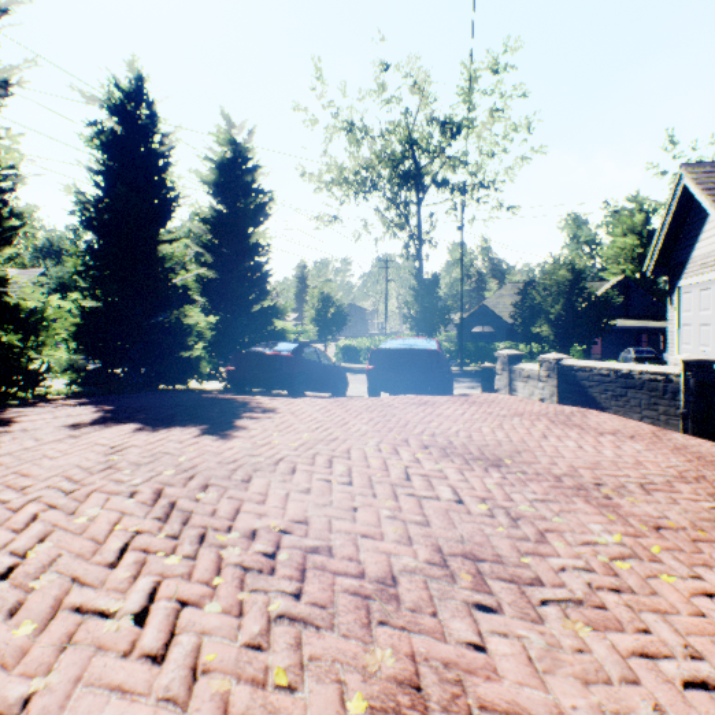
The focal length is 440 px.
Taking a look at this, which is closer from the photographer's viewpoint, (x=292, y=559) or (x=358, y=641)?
(x=358, y=641)

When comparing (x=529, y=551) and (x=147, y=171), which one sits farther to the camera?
(x=147, y=171)

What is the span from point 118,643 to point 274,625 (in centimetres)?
74

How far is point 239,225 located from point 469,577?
18672 mm

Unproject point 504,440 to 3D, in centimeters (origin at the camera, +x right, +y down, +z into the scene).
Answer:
(192, 106, 565)

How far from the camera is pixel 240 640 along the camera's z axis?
7.64 ft

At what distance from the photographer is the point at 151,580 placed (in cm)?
281

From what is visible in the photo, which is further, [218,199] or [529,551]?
[218,199]

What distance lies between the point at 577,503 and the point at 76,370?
1431cm

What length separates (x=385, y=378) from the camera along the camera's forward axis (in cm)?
998

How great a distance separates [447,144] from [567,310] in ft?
64.0

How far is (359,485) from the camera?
4202 mm

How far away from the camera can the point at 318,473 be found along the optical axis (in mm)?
4495

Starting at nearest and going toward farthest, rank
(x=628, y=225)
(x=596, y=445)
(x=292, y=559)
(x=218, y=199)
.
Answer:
(x=292, y=559) → (x=596, y=445) → (x=218, y=199) → (x=628, y=225)

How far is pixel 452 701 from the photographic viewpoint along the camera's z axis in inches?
77.6

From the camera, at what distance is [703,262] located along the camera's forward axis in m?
10.5

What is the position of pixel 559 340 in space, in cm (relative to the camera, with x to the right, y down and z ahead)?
(953, -84, 2005)

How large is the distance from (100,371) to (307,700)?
46.5 feet

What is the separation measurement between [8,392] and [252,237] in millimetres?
12750

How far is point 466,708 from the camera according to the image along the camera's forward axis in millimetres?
1937

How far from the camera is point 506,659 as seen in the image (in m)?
2.19

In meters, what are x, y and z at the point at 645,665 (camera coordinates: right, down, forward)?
(1.40, 1.48, 2.15)

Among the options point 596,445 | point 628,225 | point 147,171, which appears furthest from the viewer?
point 628,225
